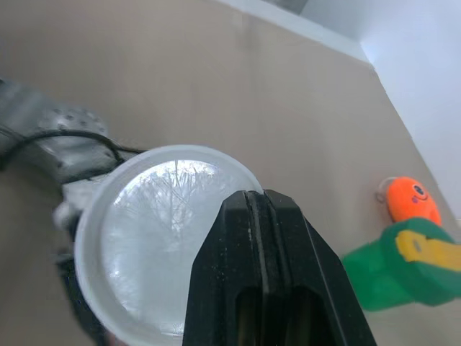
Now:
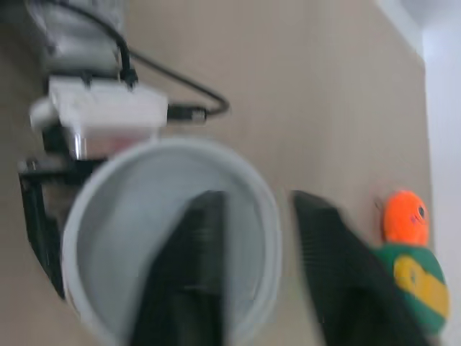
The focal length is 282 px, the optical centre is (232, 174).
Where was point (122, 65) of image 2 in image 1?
[116, 159]
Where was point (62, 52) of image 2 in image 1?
[69, 165]
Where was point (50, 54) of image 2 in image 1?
[61, 170]
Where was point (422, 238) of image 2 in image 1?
[431, 214]
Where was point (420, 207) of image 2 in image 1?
[415, 187]
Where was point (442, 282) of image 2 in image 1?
[453, 243]
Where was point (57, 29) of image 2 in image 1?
[62, 151]
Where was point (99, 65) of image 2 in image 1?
[97, 166]
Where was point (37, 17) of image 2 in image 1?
[47, 148]
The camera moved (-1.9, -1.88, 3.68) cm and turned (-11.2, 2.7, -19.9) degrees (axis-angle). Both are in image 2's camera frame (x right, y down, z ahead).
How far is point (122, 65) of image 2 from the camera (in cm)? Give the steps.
Same point in image 1: (116, 159)
Lens distortion: small
With the camera's turn undone = (116, 159) rotated by (11.2, -2.7, 19.9) degrees = (118, 58)
Disparity in y = 58 - 65 = -7 px, too small to triangulate
Depth ≈ 17.7 cm
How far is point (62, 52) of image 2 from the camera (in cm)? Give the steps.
Same point in image 1: (69, 165)
Lens distortion: small
With the camera's turn undone = (69, 165) rotated by (11.2, -2.7, 19.9) degrees = (67, 46)
Disparity in y = 46 - 52 = -6 px, too small to triangulate
Depth ≈ 15.4 cm
